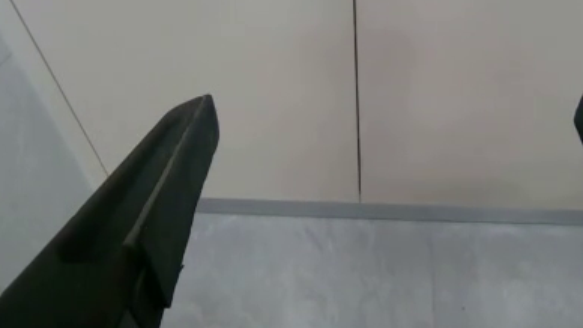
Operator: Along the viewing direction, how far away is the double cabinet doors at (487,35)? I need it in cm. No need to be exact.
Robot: It's about 53 centimeters away.
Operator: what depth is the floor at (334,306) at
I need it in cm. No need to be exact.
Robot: I'd say 79 centimeters.
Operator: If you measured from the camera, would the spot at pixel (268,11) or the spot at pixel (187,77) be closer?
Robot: Should be the spot at pixel (268,11).
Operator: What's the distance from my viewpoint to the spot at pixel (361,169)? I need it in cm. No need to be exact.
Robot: Close to 72 centimeters.
